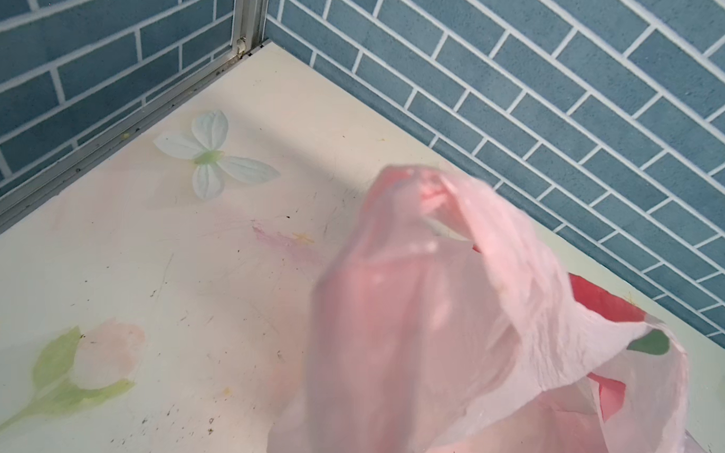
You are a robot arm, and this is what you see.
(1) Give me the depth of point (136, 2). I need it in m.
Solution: 0.369 m
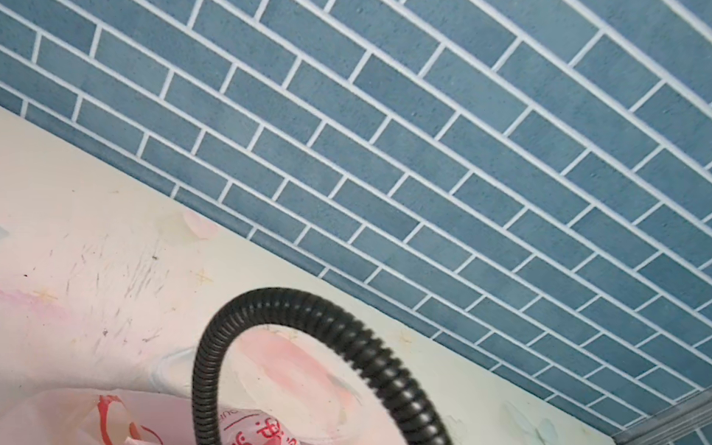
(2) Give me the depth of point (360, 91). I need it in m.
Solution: 0.652 m
